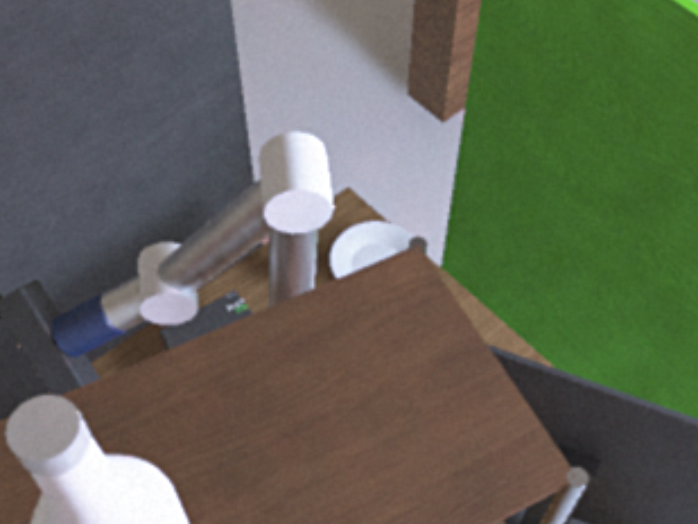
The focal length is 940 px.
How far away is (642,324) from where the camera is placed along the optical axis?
69.88 inches

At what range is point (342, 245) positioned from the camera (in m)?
1.608

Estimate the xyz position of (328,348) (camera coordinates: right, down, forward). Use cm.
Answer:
(-1.6, 7.1, 75.8)

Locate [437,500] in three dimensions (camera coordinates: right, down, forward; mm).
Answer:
(66, 177, 683)

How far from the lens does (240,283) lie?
1.581 meters

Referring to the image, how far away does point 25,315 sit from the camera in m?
1.035

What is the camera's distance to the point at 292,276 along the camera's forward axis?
0.933 meters

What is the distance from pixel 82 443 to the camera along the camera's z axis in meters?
0.394

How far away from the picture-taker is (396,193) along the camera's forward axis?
285.7 cm

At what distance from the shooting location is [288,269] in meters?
0.925

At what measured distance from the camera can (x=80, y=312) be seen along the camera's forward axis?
1030mm
